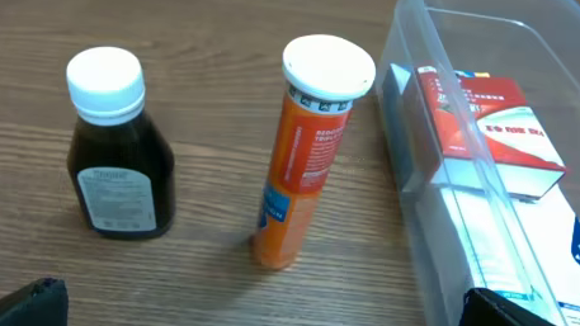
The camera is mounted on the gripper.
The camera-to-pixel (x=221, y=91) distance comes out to 333 mm.
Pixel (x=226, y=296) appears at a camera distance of 223 mm.
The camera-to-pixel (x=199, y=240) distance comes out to 242 mm.
